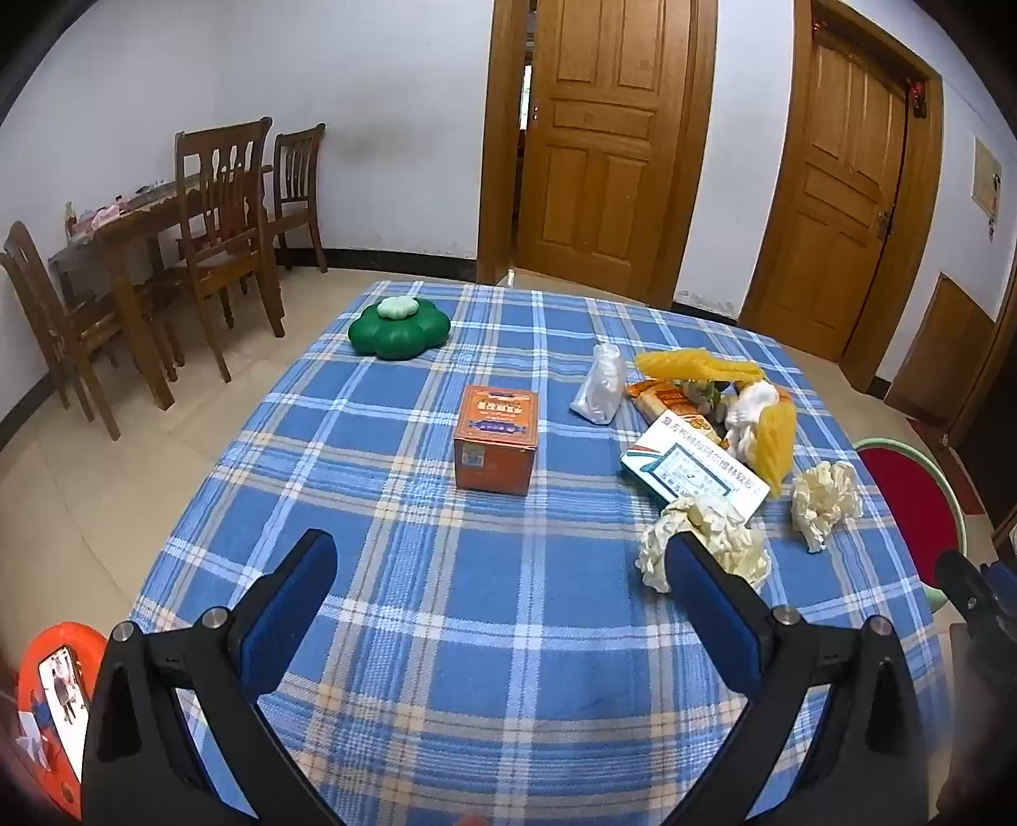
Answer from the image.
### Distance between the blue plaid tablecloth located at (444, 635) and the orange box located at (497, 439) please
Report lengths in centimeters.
about 10.4 centimeters

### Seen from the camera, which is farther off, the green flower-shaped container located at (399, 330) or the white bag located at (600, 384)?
the green flower-shaped container

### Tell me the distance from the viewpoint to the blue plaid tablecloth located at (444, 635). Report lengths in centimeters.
about 16.3 centimeters

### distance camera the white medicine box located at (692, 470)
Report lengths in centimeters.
about 21.7 centimeters

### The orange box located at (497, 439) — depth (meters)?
about 0.206 meters

